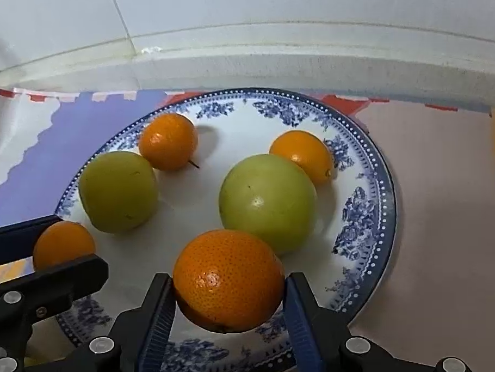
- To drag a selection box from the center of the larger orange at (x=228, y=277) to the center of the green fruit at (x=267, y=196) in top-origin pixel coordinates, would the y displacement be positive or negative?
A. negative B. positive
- A
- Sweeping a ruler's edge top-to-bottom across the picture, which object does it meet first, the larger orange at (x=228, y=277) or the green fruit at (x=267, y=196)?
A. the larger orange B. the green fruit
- B
